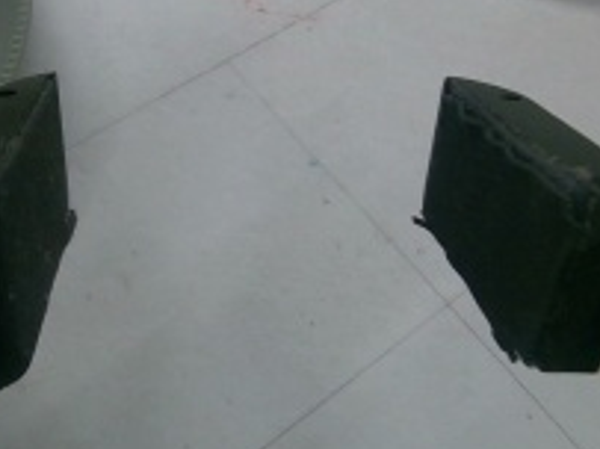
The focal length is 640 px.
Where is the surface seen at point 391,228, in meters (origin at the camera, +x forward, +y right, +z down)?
(0.173, 0.023, 0.001)

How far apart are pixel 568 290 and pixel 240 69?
0.128 metres

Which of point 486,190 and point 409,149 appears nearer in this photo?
point 486,190

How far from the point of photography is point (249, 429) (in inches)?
5.79

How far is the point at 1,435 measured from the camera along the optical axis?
138 mm

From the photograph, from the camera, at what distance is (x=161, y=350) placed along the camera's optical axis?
152 mm

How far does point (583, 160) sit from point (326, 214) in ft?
0.299

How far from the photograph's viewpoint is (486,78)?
0.197 m

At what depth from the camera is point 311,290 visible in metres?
0.163

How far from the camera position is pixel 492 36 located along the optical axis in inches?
8.06

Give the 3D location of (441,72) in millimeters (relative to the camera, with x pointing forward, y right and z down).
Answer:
(197, 42, -46)

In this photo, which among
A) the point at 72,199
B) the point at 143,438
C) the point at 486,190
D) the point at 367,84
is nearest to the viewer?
the point at 486,190

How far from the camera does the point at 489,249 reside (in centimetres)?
9.9

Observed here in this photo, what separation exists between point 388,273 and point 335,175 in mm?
30

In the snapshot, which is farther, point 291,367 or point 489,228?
point 291,367

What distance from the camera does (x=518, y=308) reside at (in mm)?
93

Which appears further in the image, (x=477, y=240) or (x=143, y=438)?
(x=143, y=438)

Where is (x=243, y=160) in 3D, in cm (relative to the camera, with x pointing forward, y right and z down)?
(17.6, -1.6, -1.8)

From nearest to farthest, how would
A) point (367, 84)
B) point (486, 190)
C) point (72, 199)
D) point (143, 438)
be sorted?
point (486, 190) → point (143, 438) → point (72, 199) → point (367, 84)

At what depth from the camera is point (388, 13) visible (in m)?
0.205

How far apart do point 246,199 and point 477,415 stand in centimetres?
7.5

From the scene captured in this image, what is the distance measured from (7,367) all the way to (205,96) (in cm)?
11.6

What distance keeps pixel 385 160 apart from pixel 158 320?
76 mm
